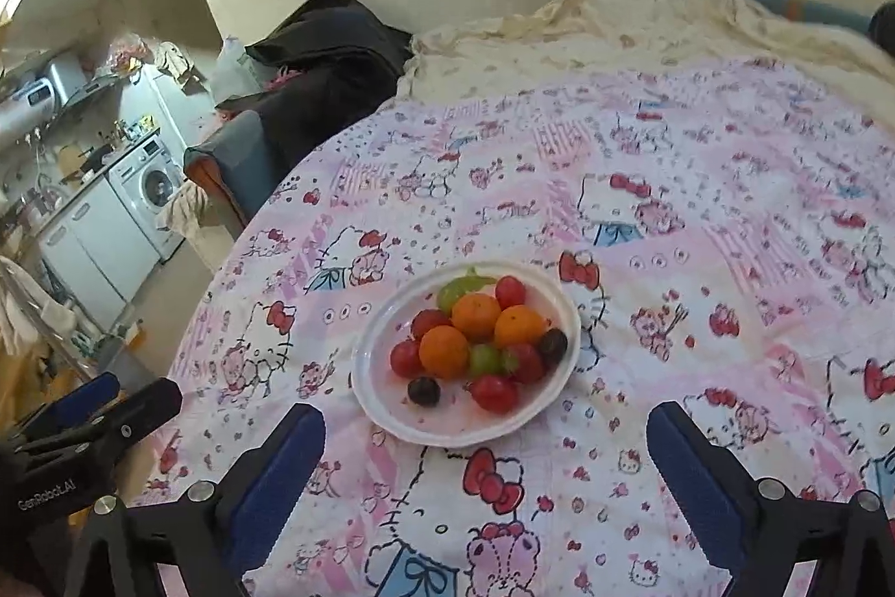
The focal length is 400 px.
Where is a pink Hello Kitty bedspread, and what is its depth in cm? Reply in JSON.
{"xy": [759, 261], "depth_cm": 29.7}
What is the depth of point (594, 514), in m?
0.214
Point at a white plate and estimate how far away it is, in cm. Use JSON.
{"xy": [456, 422], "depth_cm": 30.0}
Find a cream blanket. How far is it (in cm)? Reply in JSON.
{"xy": [654, 15], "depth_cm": 102.8}
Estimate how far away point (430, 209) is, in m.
0.520
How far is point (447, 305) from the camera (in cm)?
37.0
